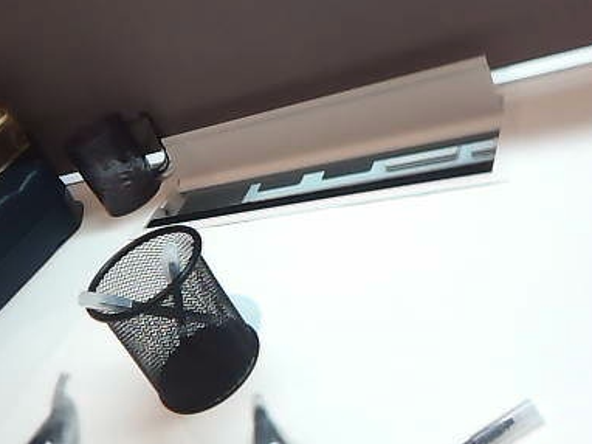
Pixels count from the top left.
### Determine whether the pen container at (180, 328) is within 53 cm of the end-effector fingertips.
yes

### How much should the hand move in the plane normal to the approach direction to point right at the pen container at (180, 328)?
left by 2.7 cm, then down by 26.7 cm

